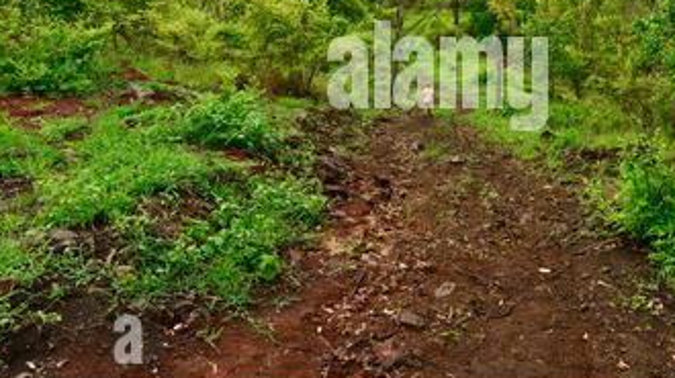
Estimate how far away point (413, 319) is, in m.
6.574
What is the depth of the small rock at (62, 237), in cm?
674.6
